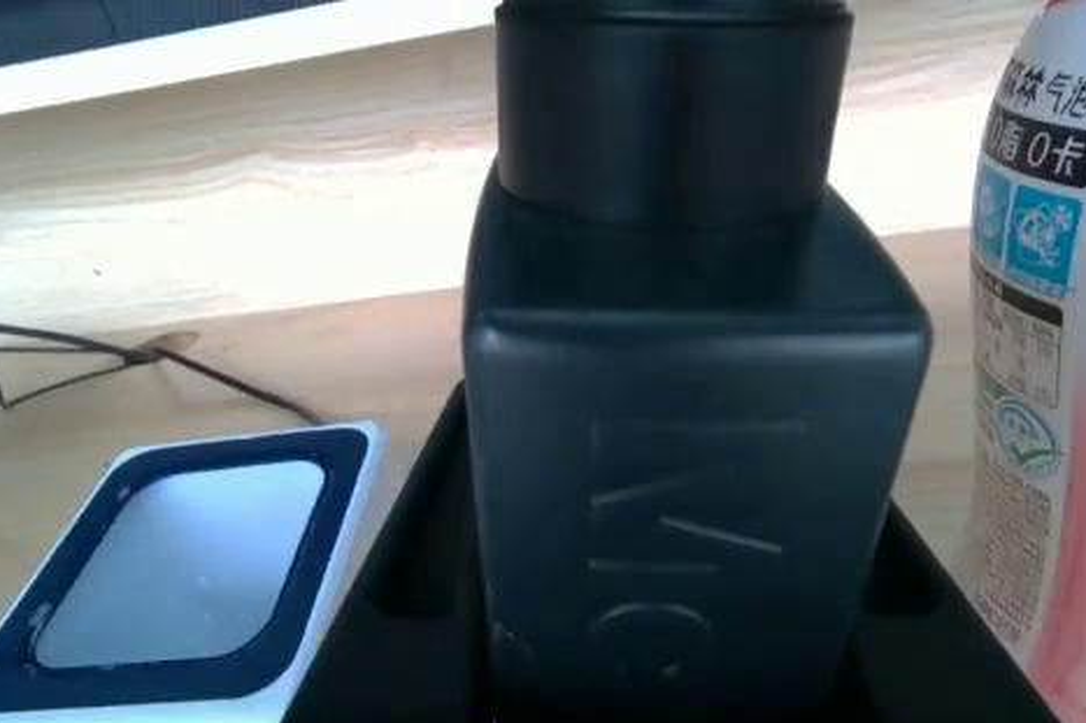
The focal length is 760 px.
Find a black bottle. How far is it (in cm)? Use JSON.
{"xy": [698, 321], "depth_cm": 5.7}
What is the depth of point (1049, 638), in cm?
13.5
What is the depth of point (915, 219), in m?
0.433
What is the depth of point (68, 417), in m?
0.444
